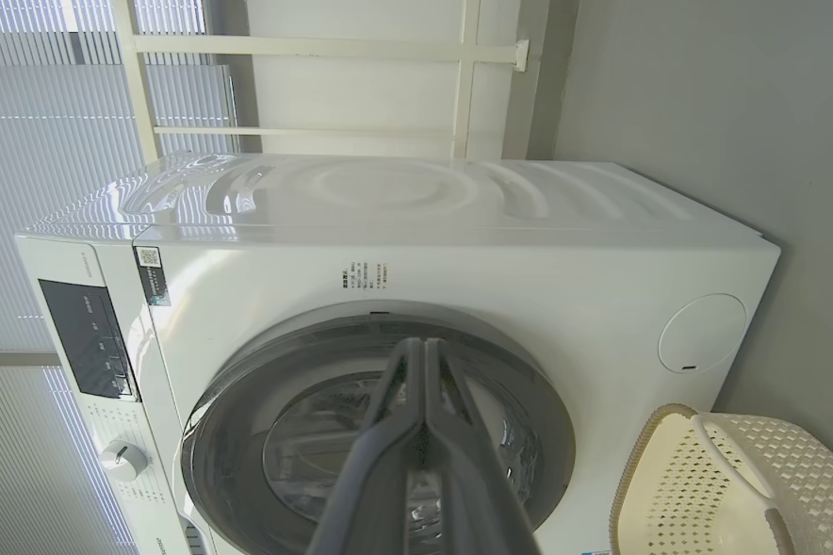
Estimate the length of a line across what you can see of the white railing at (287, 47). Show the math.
Real size ≈ 92.1 cm
Opposite edges: (120, 50), (526, 44)
Apparent size = sqrt((526 - 120)^2 + (50 - 44)^2) = 406 px
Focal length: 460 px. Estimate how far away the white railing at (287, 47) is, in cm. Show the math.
Depth = focal length * real size / apparent size = 460 * 92.1 / 406 = 104.3 cm
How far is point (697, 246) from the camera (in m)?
0.476
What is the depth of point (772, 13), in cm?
51.5
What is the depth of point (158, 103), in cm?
111.2
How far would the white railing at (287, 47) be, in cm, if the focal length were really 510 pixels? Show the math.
Depth = focal length * real size / apparent size = 510 * 92.1 / 406 = 115.7 cm
